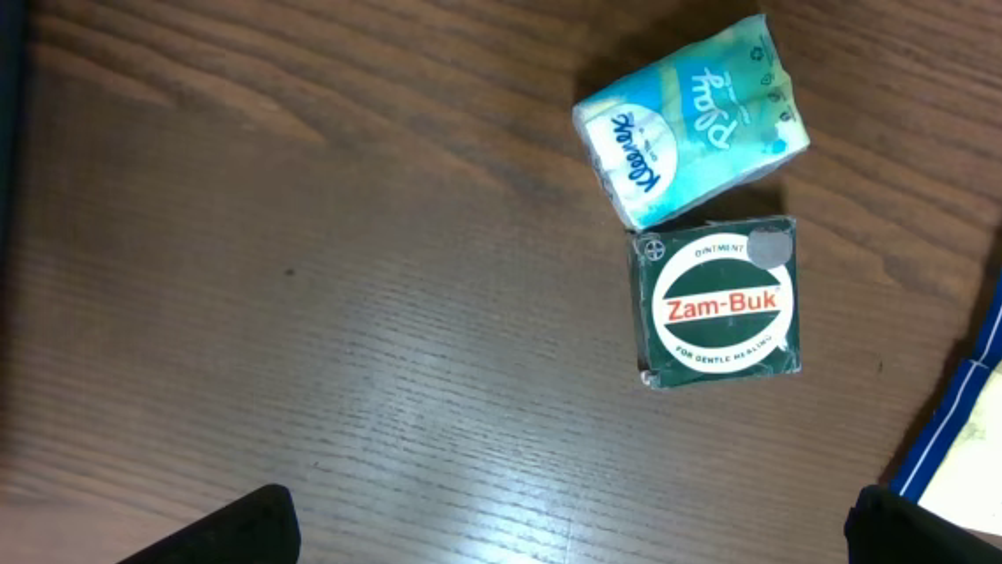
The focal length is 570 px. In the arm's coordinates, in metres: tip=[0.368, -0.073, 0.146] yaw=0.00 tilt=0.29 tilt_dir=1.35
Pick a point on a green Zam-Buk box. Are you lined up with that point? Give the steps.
Green Zam-Buk box: at (714, 275)
Going straight down, the gripper lands at: (543, 334)
Gap right in the picture ≈ 0.065 m
Gap up in the picture ≈ 0.028 m
Picture right, in the arm's axes = (cos(yaw), sin(yaw)) = (cos(0.00), sin(0.00)) = (1.000, 0.000)
Picture up, in the arm's axes = (-sin(yaw), cos(yaw)) = (0.000, 1.000)
Move = gap right × picture right + gap up × picture up = 0.065 × (1.000, 0.000) + 0.028 × (0.000, 1.000) = (0.065, 0.028) m
Goal = tip + move = (0.368, -0.073) + (0.065, 0.028) = (0.433, -0.045) m
Length of the move = √(0.065² + 0.028²) = 0.071 m
Lined up (within 0.02 m)? 0.071 ≥ 0.02, so no
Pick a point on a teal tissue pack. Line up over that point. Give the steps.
Teal tissue pack: at (691, 126)
Going straight down, the gripper lands at: (543, 334)
Gap right in the picture ≈ 0.051 m
Gap up in the picture ≈ 0.082 m
Picture right, in the arm's axes = (cos(yaw), sin(yaw)) = (cos(0.00), sin(0.00)) = (1.000, 0.000)
Picture up, in the arm's axes = (-sin(yaw), cos(yaw)) = (0.000, 1.000)
Move = gap right × picture right + gap up × picture up = 0.051 × (1.000, 0.000) + 0.082 × (0.000, 1.000) = (0.051, 0.082) m
Goal = tip + move = (0.368, -0.073) + (0.051, 0.082) = (0.419, 0.009) m
Length of the move = √(0.051² + 0.082²) = 0.097 m
Lined up before moving (within 0.02 m)? 0.097 ≥ 0.02, so no
